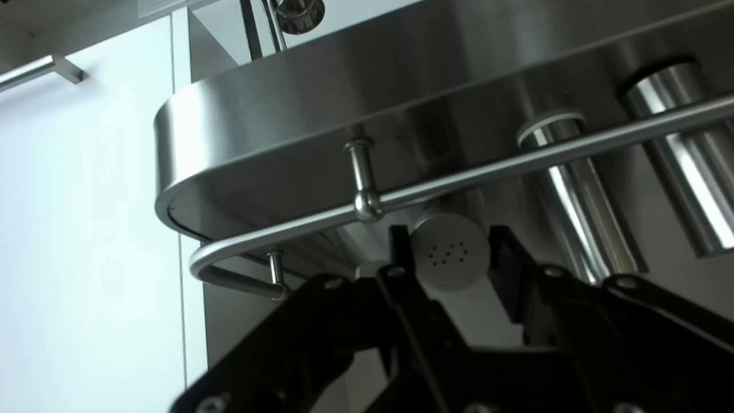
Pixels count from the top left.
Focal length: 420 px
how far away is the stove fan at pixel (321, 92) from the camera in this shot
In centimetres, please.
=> 18.2 cm
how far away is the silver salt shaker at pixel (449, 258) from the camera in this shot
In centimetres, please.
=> 16.9 cm
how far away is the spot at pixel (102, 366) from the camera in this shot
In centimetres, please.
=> 35.7 cm
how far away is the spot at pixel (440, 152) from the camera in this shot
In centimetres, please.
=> 21.6 cm
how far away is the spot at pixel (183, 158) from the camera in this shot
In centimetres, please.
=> 19.6 cm
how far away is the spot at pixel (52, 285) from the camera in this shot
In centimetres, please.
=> 39.7 cm
